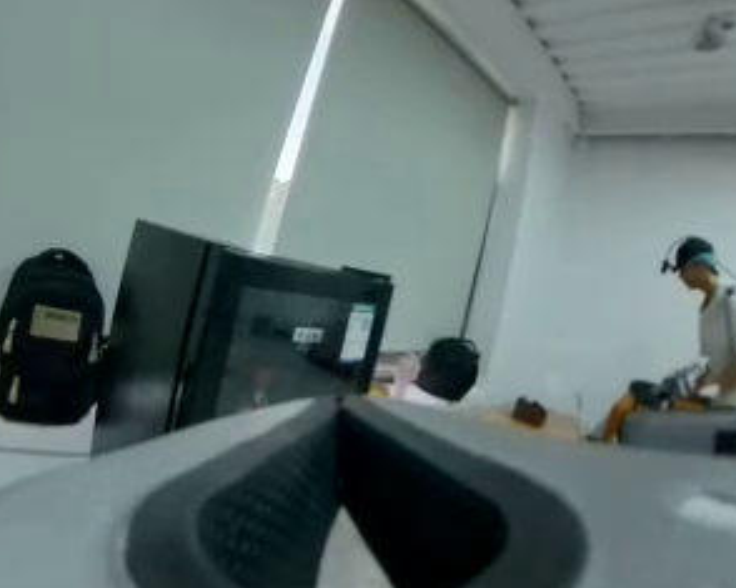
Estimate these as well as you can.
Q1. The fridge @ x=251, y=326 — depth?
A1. I'd estimate 0.50 metres.

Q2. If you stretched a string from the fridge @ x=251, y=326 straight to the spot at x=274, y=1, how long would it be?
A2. Straight line: 1.31 metres.

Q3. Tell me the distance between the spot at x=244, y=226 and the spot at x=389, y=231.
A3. Around 0.75 metres, point to point.

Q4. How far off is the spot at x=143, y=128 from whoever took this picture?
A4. It's roughly 0.96 metres from the lens.

